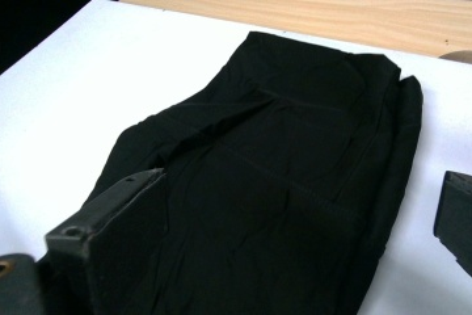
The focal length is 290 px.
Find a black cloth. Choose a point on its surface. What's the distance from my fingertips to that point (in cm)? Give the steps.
Where the fingertips would meet: at (294, 174), depth ≈ 11.2 cm
Black cloth: at (283, 150), depth ≈ 16.8 cm
Forward = object depth - fingertip depth = 16.8 - 11.2 = 5.6 cm
Right of the fingertips ≈ -0.2 cm
Down from the fingertips ≈ -1.1 cm
Distance = √(forward² + right² + down²) = √(5.6² + (-0.2)² + (-1.1)²) = 5.7 cm
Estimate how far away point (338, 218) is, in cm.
13.6
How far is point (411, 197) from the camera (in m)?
0.147
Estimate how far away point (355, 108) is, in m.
0.172
